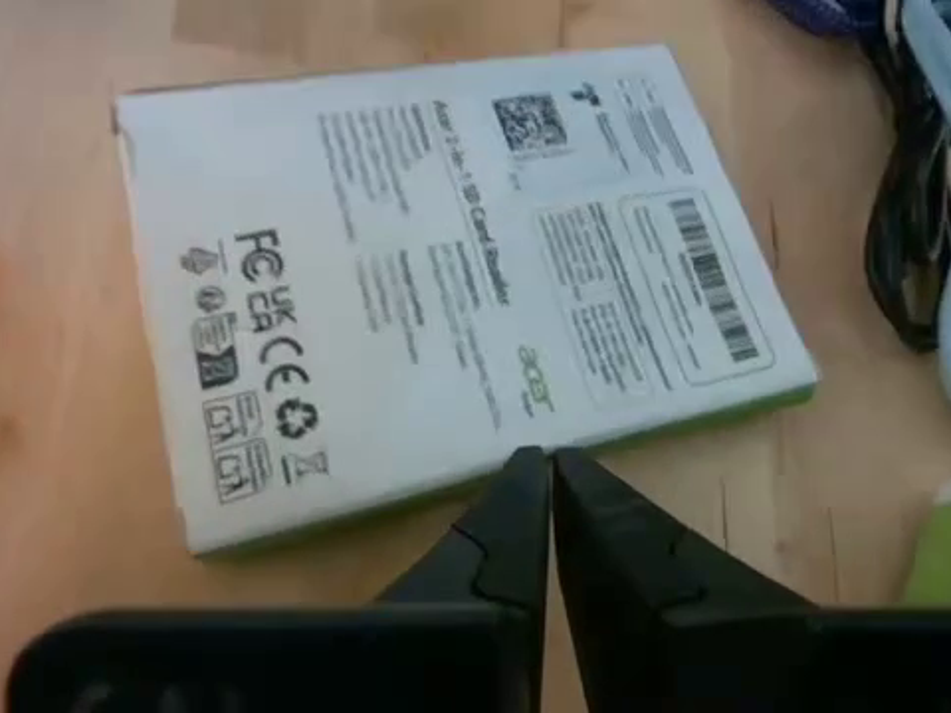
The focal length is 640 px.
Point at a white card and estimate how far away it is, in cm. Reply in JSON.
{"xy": [456, 298], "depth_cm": 11.5}
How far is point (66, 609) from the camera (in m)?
0.10
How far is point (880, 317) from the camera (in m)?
0.15
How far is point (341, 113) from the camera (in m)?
0.12
